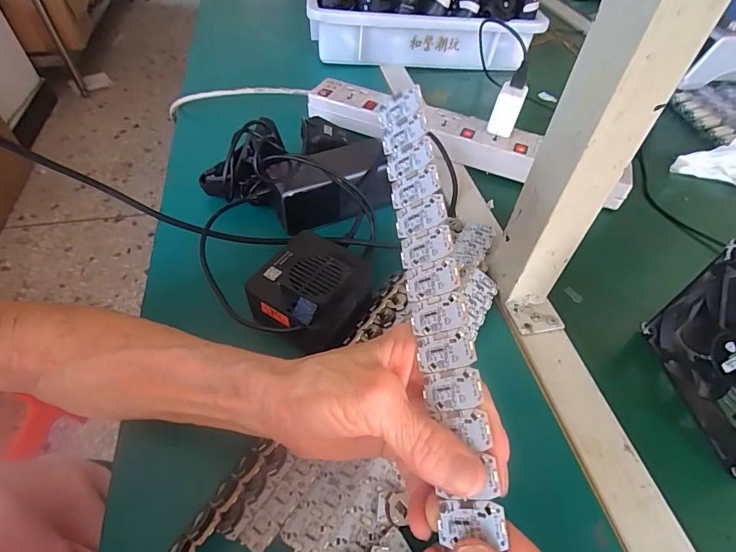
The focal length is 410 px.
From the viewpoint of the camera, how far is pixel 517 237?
320 mm

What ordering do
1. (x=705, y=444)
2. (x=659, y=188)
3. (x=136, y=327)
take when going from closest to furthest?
(x=136, y=327) → (x=705, y=444) → (x=659, y=188)

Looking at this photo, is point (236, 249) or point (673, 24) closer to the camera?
point (673, 24)

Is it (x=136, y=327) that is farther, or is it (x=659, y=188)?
(x=659, y=188)

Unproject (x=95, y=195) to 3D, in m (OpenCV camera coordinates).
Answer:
(-1.122, -0.329, 1.672)

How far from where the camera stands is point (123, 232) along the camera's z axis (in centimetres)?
153.4

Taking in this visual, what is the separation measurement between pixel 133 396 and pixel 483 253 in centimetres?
29.9

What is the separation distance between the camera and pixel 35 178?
1.769 metres

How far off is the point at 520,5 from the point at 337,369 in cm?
67.6

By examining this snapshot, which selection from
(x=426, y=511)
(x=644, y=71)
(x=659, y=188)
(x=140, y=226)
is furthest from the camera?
(x=140, y=226)

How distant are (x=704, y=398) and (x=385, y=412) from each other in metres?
0.282

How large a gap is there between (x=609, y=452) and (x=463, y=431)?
16.1 cm

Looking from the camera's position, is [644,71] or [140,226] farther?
[140,226]

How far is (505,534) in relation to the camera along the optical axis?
15.7cm

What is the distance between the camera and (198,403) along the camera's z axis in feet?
0.738

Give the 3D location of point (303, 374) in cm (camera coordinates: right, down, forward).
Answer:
(-3.1, 4.7, 19.3)

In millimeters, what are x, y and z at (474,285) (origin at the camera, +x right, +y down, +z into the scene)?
(90, 8, 346)

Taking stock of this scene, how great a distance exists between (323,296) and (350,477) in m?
0.114

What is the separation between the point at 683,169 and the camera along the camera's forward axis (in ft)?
1.633

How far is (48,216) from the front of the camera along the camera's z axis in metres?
1.593

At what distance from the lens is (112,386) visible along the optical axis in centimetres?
24.7

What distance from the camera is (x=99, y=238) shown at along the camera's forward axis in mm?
1515

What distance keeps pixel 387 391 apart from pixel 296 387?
0.148 ft
